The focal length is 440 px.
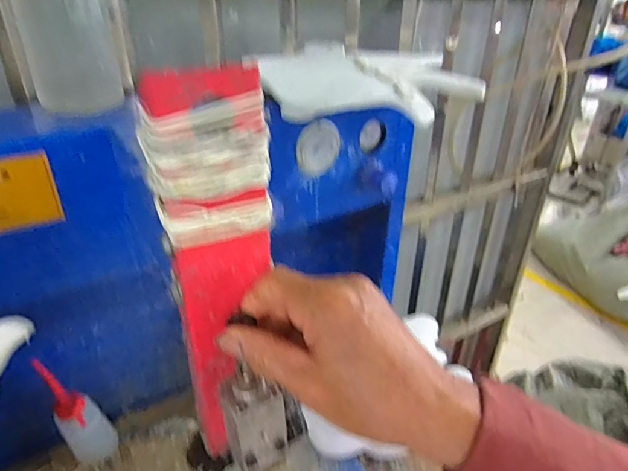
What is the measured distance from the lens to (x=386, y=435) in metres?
0.226

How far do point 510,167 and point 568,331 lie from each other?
1.116 m

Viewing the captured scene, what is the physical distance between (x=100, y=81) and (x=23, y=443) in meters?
0.496

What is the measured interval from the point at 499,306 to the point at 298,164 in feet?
2.967

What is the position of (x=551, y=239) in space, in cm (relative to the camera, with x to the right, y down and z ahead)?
(110.4, 1.8, 206.9)

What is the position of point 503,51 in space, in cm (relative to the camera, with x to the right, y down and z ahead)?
(34.3, -33.4, 80.4)

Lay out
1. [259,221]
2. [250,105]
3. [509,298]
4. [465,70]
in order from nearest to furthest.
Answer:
1. [250,105]
2. [259,221]
3. [465,70]
4. [509,298]

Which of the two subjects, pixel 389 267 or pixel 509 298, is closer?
pixel 389 267

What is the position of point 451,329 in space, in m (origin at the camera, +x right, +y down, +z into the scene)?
(0.360, 0.246, 1.163)

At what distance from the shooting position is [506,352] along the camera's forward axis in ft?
5.614

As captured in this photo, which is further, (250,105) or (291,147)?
(291,147)

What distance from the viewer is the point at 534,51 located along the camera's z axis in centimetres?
83.8

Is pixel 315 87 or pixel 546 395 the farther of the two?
pixel 546 395

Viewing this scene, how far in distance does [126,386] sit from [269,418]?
411 millimetres

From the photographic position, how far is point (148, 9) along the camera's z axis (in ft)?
1.932

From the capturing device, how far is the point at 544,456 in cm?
21.4

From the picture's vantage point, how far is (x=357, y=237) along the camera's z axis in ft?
2.455

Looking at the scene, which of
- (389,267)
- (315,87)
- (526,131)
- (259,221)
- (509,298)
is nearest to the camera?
(259,221)

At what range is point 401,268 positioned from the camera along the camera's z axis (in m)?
0.932

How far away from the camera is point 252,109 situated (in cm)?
23.6

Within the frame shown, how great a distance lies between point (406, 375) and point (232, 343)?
0.329 feet

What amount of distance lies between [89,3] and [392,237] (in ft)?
1.497

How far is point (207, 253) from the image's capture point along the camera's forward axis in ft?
0.853
